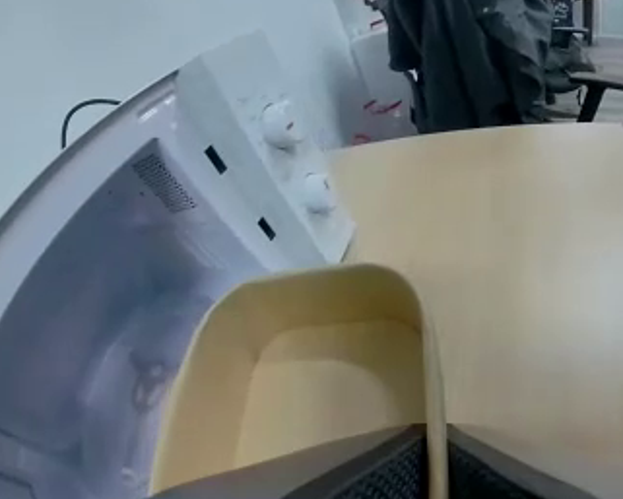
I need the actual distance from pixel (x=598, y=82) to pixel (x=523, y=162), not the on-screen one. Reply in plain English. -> Around 78.8cm, point to point.
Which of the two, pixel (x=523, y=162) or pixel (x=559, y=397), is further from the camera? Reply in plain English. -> pixel (x=523, y=162)
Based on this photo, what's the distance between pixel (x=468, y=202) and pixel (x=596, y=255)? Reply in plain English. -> It's about 16.3cm.
